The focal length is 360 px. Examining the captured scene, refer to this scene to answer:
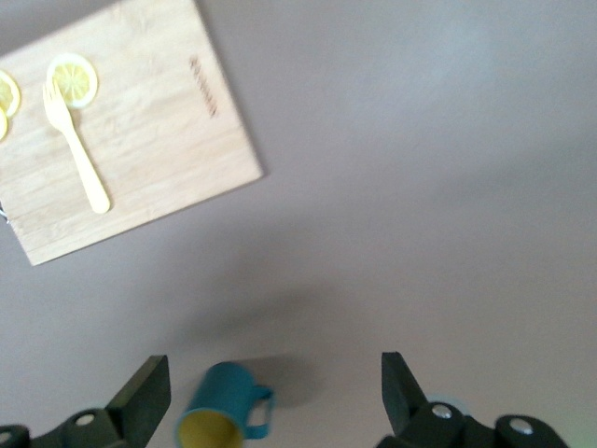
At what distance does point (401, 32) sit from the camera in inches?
15.73

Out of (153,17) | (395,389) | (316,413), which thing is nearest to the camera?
(395,389)

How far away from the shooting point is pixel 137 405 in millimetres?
119

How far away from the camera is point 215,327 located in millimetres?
482

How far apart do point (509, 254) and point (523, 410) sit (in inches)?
8.92

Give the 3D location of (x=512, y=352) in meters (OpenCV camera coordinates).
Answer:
(0.281, 0.169, 0.475)

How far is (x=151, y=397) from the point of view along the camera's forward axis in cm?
13.1

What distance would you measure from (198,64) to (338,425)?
0.507m

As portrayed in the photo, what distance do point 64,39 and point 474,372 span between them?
64.8 cm

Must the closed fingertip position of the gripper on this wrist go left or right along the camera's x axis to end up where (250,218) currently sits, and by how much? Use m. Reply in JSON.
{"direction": "left", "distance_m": 0.052}

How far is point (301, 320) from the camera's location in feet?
1.576

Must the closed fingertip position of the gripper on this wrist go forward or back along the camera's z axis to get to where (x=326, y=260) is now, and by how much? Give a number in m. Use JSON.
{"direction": "forward", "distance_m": 0.298}

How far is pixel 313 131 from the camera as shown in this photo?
16.82 inches

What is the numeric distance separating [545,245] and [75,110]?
23.03 inches

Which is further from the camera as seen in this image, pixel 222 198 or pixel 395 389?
pixel 222 198

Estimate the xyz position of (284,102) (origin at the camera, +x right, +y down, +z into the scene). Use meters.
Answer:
(-0.020, -0.144, 0.422)

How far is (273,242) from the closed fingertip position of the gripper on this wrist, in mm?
300

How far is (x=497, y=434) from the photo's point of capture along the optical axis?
0.317 feet

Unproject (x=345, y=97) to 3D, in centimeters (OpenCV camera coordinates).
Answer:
(5.2, -14.8, 41.7)

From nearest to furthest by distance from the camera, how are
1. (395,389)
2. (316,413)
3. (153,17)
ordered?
1. (395,389)
2. (153,17)
3. (316,413)

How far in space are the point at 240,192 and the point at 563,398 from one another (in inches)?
20.19

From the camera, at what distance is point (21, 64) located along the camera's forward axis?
1.328ft

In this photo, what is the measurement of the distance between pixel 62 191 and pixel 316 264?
32.5 centimetres

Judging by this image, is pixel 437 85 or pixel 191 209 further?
pixel 191 209

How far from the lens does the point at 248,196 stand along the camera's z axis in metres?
0.447

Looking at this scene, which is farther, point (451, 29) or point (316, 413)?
point (316, 413)

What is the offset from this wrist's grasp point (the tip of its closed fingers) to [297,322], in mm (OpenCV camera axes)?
(6, 69, 317)
